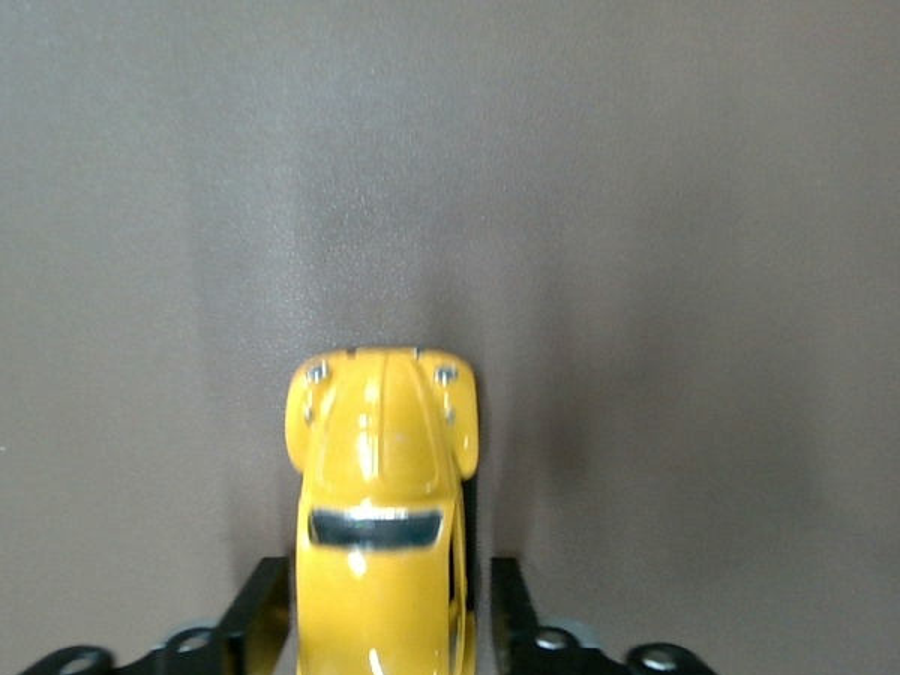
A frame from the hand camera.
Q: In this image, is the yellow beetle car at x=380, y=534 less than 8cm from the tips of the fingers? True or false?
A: True.
